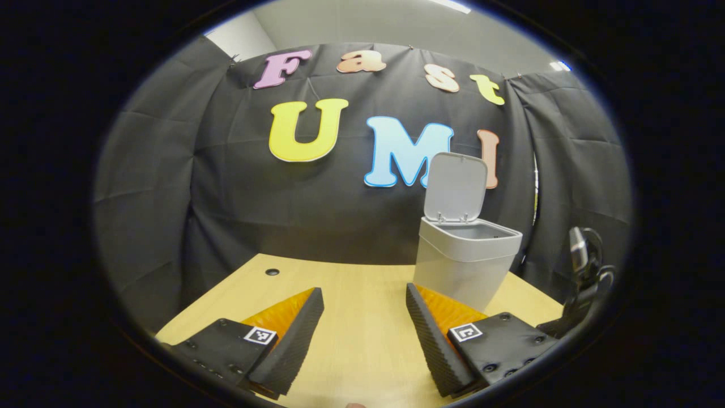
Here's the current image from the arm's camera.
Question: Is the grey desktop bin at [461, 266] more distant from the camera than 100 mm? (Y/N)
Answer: Y

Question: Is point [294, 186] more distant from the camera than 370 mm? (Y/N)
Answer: Y

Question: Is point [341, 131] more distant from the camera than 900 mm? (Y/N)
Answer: N

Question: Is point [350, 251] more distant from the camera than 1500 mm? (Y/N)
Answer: N

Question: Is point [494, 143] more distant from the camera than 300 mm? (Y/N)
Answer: Y

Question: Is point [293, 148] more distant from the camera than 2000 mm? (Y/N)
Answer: N

